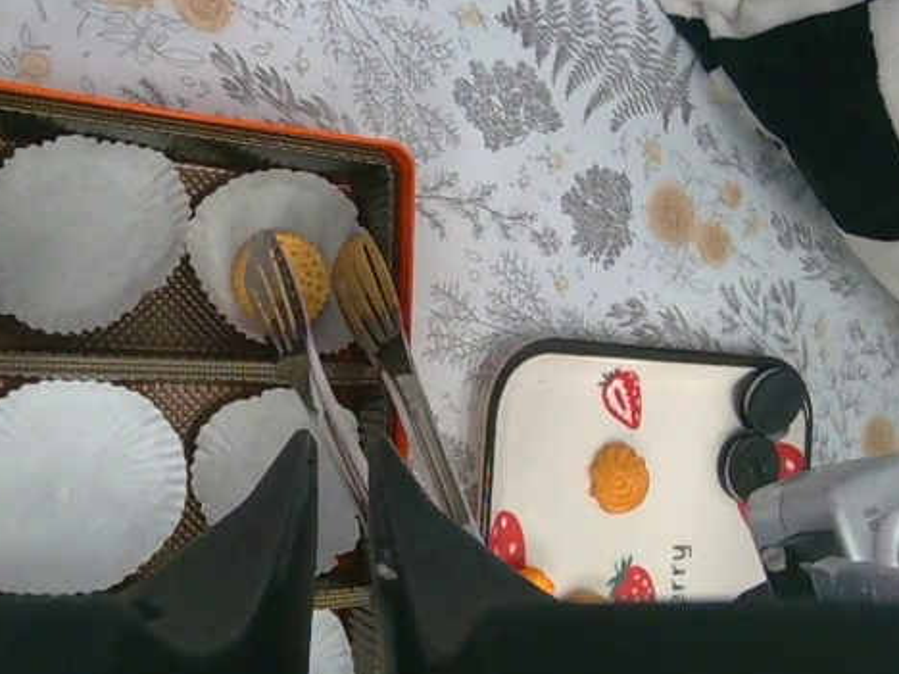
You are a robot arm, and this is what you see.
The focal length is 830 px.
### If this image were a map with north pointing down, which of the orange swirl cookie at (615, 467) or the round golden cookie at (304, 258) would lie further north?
The orange swirl cookie

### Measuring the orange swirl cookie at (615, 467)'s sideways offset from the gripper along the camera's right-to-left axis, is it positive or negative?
Negative

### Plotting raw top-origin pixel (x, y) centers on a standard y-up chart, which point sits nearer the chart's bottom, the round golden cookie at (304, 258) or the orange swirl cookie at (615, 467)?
The round golden cookie

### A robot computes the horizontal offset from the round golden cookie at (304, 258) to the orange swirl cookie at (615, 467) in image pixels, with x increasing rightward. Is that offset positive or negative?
Positive

